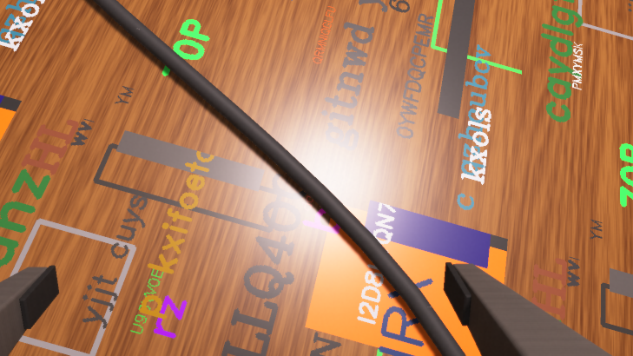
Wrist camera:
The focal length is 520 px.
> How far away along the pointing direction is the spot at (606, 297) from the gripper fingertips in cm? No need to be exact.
6 cm
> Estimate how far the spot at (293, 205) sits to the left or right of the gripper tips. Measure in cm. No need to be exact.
1 cm right
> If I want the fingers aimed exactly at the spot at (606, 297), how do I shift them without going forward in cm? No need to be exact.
12 cm right and 4 cm down
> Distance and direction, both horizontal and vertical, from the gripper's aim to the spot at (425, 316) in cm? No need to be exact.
5 cm right and 4 cm down
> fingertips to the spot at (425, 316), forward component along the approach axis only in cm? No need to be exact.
4 cm
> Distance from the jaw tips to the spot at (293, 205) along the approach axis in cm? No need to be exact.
7 cm
